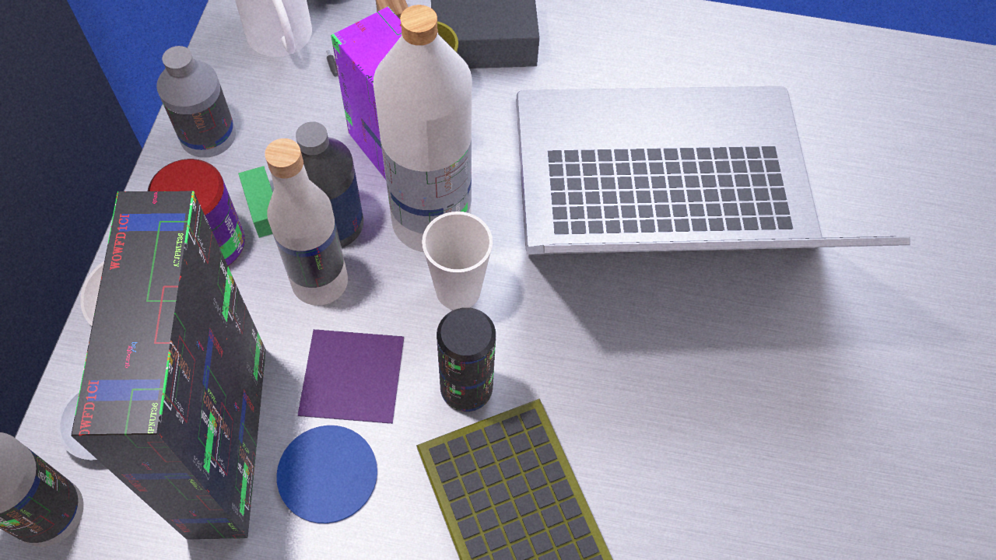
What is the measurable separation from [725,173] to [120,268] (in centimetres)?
67.1

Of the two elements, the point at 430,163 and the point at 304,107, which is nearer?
the point at 430,163

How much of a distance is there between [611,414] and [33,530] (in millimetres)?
539

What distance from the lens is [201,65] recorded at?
3.328 feet

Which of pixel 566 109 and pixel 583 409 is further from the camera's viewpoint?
pixel 566 109

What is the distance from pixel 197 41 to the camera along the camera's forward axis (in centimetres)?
117.0

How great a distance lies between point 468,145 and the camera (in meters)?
0.91

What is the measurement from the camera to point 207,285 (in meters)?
0.76

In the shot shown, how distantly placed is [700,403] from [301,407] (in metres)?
0.40

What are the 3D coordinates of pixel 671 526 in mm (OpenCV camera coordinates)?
(164, 233, 907)

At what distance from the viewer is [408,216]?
3.224 feet

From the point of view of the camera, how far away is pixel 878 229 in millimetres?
1070

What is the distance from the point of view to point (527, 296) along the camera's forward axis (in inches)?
40.08

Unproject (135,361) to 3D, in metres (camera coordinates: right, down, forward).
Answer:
(-0.248, 0.056, 0.655)

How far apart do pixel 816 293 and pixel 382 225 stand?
0.48m

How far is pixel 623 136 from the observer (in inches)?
43.54

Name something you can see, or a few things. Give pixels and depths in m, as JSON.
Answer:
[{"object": "tile", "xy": [352, 376], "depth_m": 0.967}]

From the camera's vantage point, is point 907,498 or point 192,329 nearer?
point 192,329
